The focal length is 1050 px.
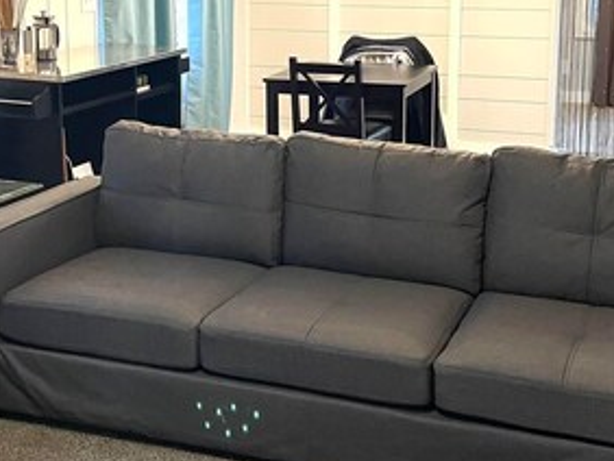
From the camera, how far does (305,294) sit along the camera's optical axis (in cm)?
309

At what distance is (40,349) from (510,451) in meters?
1.38

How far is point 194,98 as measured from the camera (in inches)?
257

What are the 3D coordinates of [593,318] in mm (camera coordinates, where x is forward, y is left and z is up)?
(2936, -789, -240)

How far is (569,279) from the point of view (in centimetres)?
307

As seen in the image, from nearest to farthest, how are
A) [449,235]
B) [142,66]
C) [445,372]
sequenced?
1. [445,372]
2. [449,235]
3. [142,66]

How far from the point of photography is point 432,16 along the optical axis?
699 centimetres

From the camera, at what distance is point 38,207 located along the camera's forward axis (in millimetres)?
3310

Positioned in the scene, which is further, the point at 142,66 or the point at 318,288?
the point at 142,66

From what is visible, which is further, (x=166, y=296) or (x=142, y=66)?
(x=142, y=66)

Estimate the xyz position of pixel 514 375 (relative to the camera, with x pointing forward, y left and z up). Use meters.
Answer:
(2.63, -0.51, -0.35)

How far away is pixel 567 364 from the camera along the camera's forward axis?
2644 mm

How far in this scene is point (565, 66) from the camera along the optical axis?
22.5ft

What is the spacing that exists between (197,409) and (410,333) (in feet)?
2.09

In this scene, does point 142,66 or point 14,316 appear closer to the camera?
point 14,316

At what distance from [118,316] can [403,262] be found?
868 mm

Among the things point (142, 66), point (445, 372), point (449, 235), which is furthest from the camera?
point (142, 66)

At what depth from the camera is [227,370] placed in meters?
2.92

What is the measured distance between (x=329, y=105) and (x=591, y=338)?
2.96 metres

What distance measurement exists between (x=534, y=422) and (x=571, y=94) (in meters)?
4.64

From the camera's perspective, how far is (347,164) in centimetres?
330

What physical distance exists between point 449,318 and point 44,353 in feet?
3.85

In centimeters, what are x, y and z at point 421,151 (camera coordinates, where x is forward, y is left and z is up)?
(328, -36, 25)
